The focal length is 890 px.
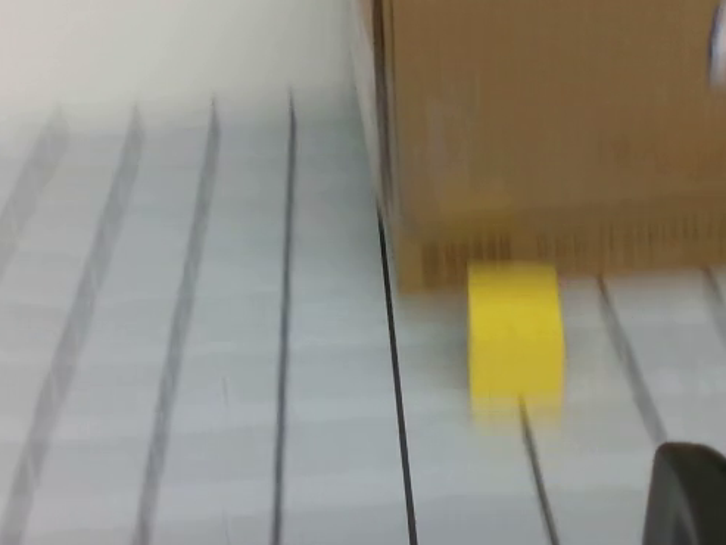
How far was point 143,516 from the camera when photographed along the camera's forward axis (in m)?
0.329

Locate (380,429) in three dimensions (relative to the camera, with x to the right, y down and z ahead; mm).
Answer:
(7, 63, 354)

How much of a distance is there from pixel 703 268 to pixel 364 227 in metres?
0.166

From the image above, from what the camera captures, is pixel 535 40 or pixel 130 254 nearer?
pixel 535 40

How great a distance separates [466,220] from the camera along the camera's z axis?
38.4 cm

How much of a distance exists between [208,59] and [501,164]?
269 millimetres

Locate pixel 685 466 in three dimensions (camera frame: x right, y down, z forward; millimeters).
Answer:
(37, 22, 102)

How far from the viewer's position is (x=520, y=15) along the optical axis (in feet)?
1.065

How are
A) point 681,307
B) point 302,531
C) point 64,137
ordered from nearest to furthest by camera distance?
point 302,531
point 681,307
point 64,137

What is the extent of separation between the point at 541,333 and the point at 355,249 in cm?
13.5

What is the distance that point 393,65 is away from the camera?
337 mm

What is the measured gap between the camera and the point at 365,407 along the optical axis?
1.195 ft

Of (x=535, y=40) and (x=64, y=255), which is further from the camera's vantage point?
(x=64, y=255)

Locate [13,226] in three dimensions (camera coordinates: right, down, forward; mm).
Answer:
(-189, -25, 487)

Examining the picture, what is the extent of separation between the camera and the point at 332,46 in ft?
1.860

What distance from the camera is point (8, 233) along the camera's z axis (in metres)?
0.482

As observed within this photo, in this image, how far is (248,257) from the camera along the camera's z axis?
452 mm

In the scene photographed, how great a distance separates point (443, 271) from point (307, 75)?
0.228 meters

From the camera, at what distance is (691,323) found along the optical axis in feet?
1.277

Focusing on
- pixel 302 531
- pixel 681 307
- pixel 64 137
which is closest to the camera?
pixel 302 531

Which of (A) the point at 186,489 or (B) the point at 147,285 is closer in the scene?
(A) the point at 186,489

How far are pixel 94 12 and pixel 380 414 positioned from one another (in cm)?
32.9
